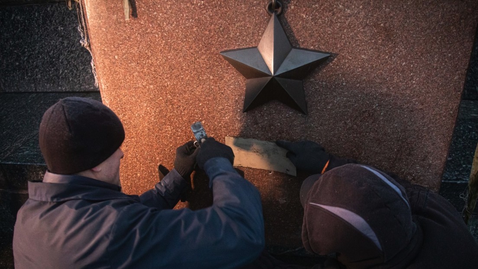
Operator: Measure the five-pointed metal star at pixel 275,68 to the black glove at pixel 306,155, straight line. [meters] Answer in a sentence.
Robot: The five-pointed metal star at pixel 275,68 and the black glove at pixel 306,155 sit about 0.30 metres from each other.
Operator: Tell me the width of the black glove at pixel 306,155 in the real world. [meters] Answer in a sentence.
Robot: The black glove at pixel 306,155 is approximately 0.10 metres in width.
Operator: Give me a length estimate for the tarnished metal plate. [meters] Answer in a sentence.
Robot: The span of the tarnished metal plate along its longest direction is 0.26 metres.
Operator: the depth at the black glove at pixel 306,155? [meters] Answer in a sentence.
Robot: The camera's distance to the black glove at pixel 306,155 comes out to 1.24 metres.
